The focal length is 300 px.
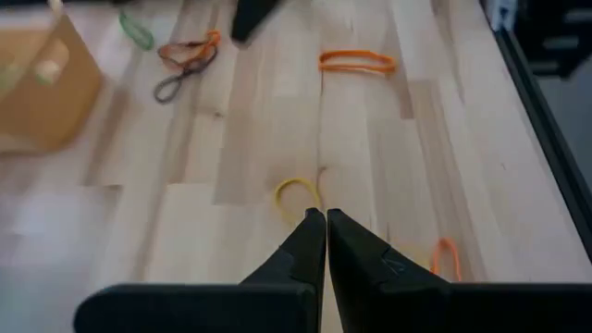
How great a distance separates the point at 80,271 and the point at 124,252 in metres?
0.04

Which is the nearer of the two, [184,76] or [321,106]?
[321,106]

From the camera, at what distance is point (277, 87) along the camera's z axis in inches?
12.03

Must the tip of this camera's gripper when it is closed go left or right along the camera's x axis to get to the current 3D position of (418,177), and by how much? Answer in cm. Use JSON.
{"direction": "right", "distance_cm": 8.8}

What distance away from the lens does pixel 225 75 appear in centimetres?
32.0

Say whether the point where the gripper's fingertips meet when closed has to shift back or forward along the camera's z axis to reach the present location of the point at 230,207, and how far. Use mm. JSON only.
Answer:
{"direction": "forward", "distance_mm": 138}

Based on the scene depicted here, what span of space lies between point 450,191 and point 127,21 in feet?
1.40

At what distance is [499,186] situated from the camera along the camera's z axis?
0.23 metres

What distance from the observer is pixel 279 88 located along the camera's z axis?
305 mm

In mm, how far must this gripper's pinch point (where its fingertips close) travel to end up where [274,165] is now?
158

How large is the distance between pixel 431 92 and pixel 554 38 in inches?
12.21

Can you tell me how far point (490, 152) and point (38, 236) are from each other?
0.39 meters

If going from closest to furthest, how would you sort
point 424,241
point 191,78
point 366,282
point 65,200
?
point 366,282 → point 424,241 → point 65,200 → point 191,78

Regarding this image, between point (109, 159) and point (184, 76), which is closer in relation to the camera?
point (109, 159)

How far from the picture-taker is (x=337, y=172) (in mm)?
254

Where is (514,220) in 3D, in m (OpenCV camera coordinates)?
(0.161, 0.038, 0.221)

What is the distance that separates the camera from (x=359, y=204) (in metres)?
0.24

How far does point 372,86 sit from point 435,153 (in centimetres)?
9.0

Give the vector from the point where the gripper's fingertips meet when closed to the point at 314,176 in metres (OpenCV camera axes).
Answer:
(0.004, -0.013, 0.145)

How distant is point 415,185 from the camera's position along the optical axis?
242 mm

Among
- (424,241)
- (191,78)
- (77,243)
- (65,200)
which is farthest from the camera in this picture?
(191,78)

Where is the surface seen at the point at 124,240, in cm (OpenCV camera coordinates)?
(-14.2, 5.8, 24.3)

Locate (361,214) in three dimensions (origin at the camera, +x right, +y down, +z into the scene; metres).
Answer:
(0.049, 0.035, 0.235)

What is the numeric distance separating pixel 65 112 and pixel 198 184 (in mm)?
156

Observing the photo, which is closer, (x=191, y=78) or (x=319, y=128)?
(x=319, y=128)

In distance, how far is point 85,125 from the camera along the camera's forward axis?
12.04 inches

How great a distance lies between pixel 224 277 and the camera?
222mm
